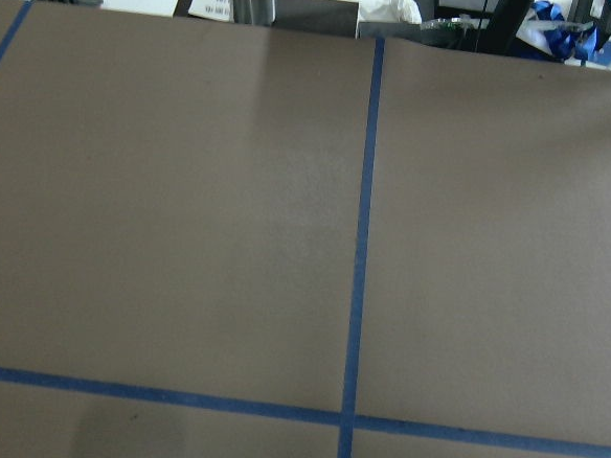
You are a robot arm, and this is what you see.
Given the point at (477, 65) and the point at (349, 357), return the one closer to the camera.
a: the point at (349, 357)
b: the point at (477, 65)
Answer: a
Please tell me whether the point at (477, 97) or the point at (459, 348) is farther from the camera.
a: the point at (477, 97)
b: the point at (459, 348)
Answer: a
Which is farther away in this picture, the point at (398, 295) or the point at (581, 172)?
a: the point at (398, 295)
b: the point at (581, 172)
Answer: b
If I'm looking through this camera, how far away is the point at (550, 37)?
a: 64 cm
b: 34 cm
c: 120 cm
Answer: a
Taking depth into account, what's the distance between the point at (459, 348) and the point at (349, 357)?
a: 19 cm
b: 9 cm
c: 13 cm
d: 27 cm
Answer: b
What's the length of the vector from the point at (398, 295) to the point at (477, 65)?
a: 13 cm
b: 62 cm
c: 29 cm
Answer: c
